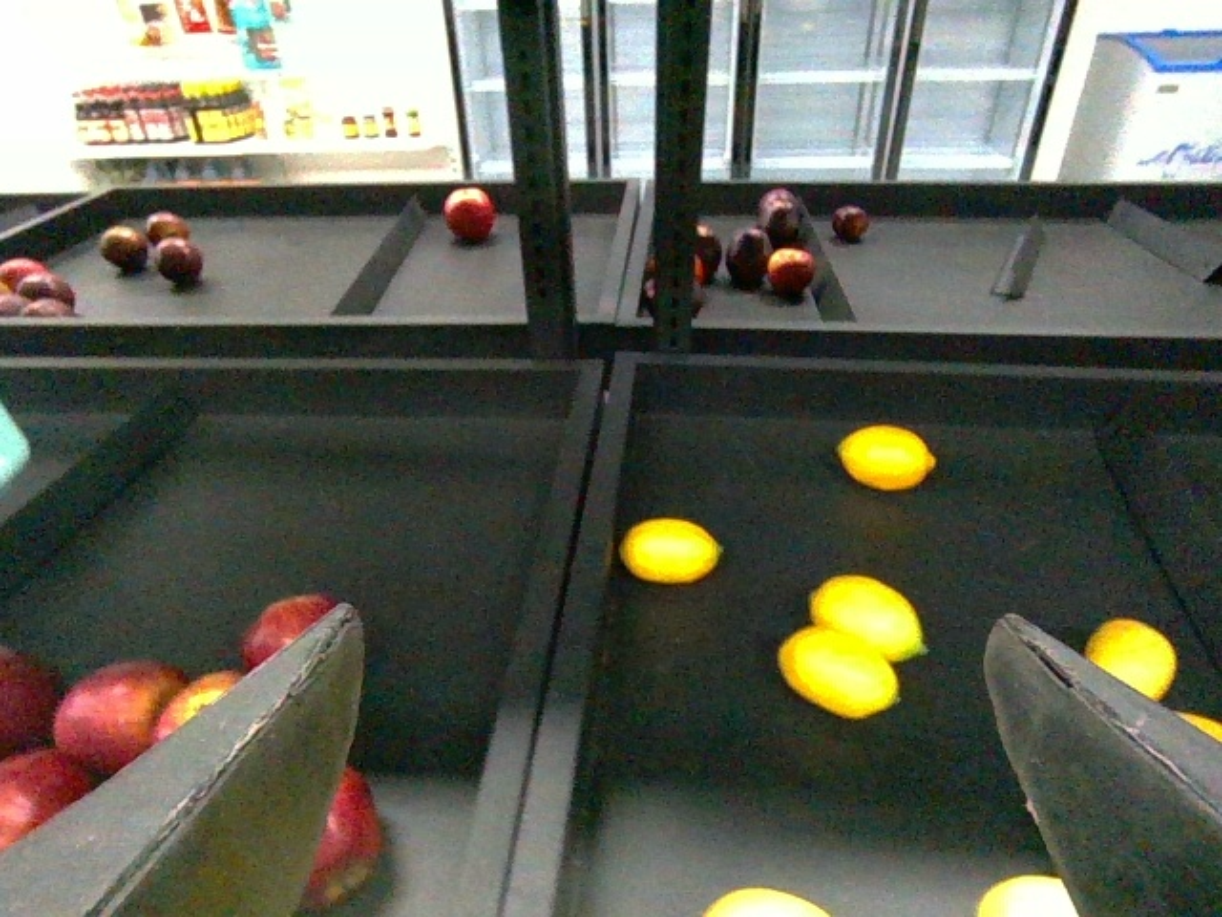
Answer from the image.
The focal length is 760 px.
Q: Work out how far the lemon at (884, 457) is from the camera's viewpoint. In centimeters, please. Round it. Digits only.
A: 78
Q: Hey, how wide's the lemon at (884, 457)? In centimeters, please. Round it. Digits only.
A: 10
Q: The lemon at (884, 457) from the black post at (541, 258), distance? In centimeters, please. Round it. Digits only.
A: 42
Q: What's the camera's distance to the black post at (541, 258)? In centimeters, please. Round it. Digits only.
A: 83
